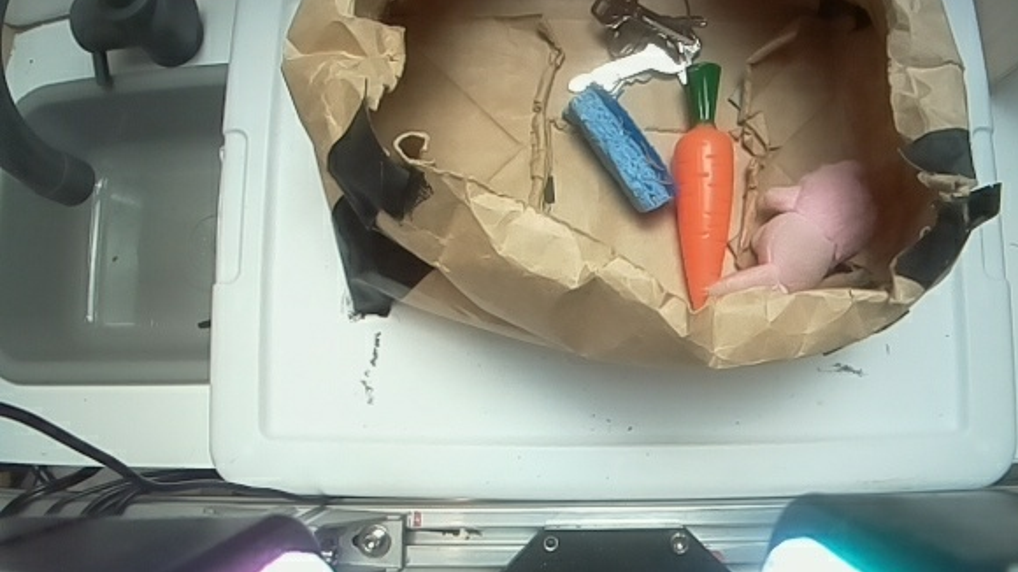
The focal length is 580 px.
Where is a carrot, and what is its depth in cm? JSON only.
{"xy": [704, 197], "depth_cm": 28.5}
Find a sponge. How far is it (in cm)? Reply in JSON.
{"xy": [622, 150], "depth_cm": 28.3}
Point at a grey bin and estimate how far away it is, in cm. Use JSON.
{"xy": [104, 250], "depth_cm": 33.0}
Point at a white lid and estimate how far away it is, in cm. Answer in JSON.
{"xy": [595, 407], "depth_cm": 29.6}
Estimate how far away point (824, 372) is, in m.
0.296
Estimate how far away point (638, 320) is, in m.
0.189
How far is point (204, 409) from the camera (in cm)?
31.2
